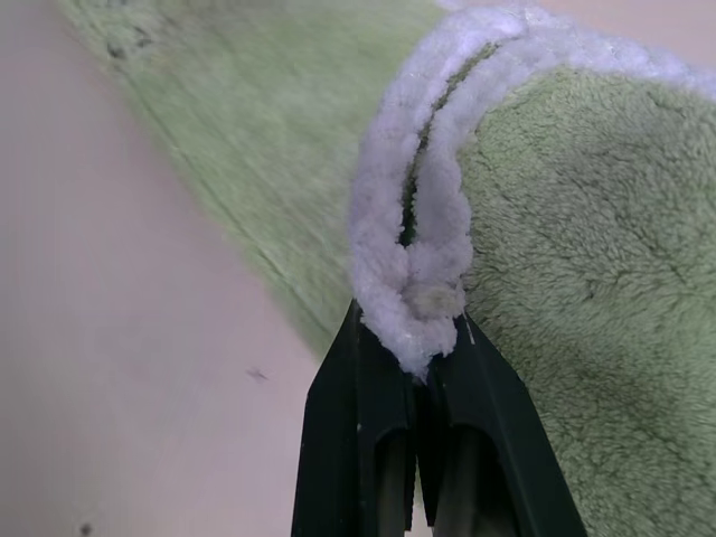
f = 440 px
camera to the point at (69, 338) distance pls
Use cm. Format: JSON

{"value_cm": 14.3}

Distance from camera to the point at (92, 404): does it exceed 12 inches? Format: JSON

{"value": false}

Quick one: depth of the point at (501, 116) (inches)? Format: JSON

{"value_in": 3.8}

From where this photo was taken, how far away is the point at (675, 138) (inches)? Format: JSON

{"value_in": 3.5}

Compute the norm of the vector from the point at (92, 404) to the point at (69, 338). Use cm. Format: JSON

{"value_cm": 2.4}

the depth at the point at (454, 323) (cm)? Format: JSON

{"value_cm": 6.8}

